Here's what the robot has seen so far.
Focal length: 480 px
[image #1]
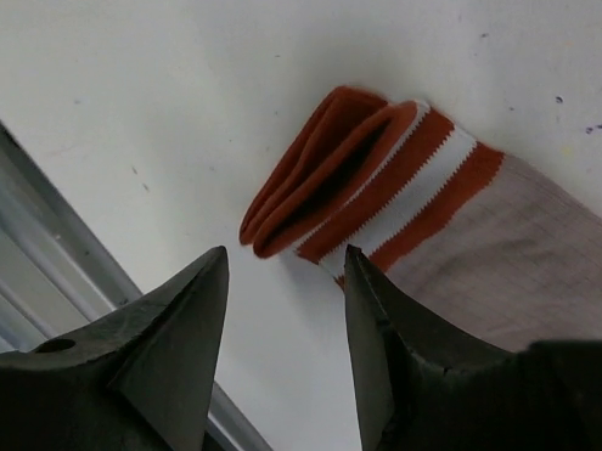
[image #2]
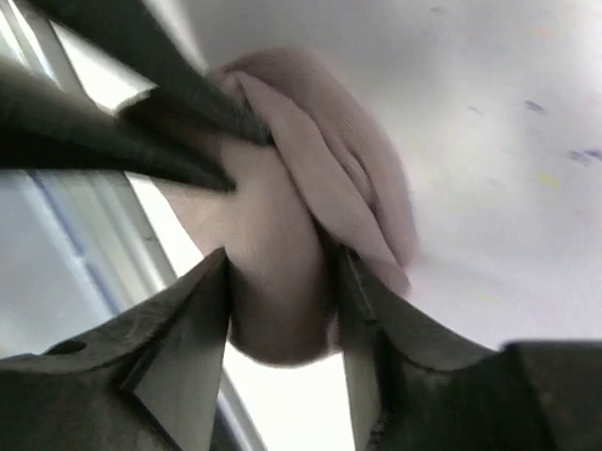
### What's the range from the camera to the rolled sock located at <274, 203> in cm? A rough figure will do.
13 centimeters

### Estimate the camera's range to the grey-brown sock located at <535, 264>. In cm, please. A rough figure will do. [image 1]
17 centimeters

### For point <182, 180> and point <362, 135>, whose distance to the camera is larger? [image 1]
point <182, 180>

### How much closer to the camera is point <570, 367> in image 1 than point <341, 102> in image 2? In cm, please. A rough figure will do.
9 centimeters

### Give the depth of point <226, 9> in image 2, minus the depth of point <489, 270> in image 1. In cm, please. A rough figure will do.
-3 centimeters

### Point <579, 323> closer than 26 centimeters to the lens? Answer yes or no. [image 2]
yes

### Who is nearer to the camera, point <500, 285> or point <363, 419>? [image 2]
point <363, 419>

